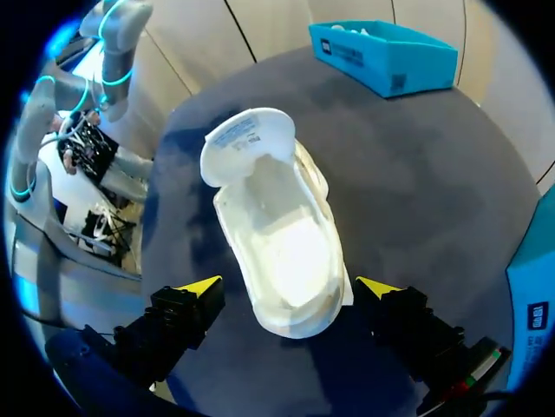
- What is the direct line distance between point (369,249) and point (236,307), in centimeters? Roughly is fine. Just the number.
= 19
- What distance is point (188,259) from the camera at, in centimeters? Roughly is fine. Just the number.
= 27
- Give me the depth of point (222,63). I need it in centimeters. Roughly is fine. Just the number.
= 110
